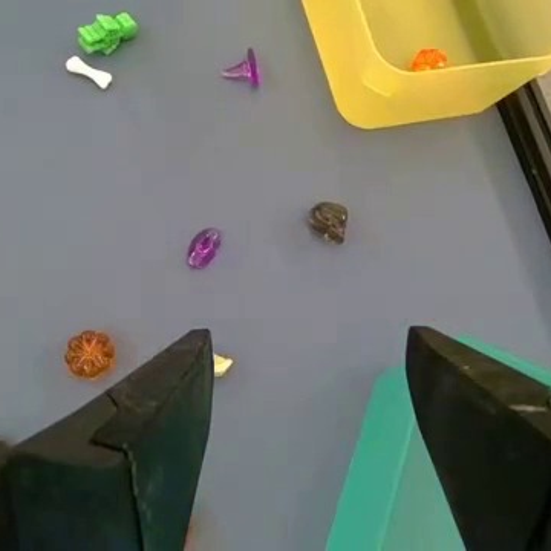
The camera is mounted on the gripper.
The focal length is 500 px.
Query: Which side of the white bone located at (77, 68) do I nudge, right or left, so it ends up farther from the middle of the image?
Result: right
Query: Numbering them 1 and 2 from the left in this photo, which gets number 1, the white bone or the purple bead located at (207, 239)?
Result: the white bone
Query: With scissors working up from the picture's bottom, which of the purple bead located at (207, 239) or the white bone do they reach first?
Result: the purple bead
Query: Would the purple bead located at (207, 239) have a bigger row number than the white bone in an image array where row 0 is the top?
Result: yes
